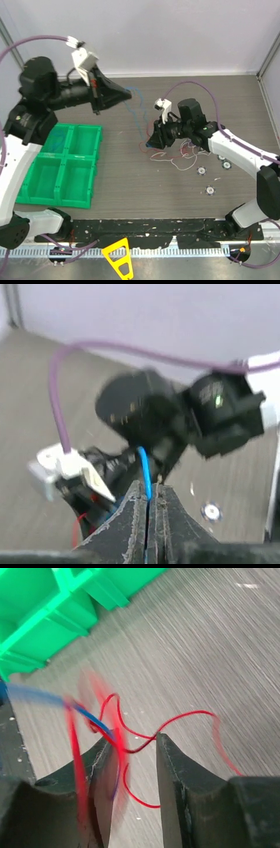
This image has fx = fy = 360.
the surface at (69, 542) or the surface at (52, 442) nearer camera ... The surface at (69, 542)
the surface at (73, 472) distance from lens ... 13.0 inches
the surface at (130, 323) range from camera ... 34.6 inches
